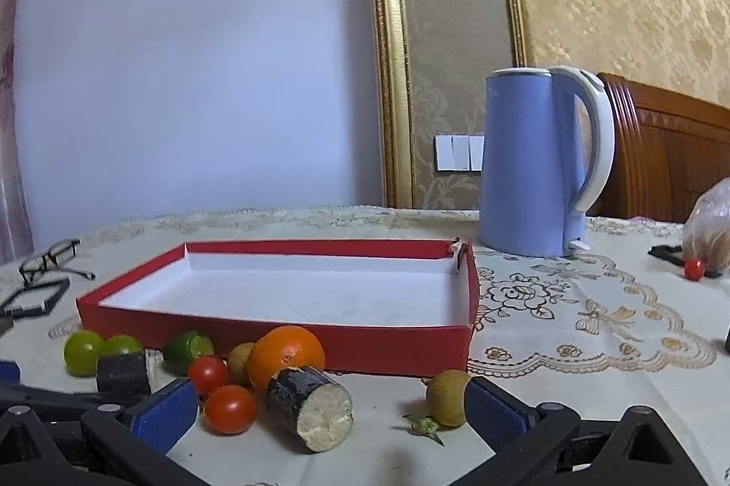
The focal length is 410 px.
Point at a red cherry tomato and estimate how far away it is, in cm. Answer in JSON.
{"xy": [230, 409], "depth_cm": 19.6}
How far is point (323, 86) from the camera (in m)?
1.015
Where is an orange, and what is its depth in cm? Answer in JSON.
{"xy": [285, 357], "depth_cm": 21.2}
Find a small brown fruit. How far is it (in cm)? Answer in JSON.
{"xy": [448, 396], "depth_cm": 18.9}
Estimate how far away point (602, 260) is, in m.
0.426
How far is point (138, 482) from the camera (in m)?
0.063
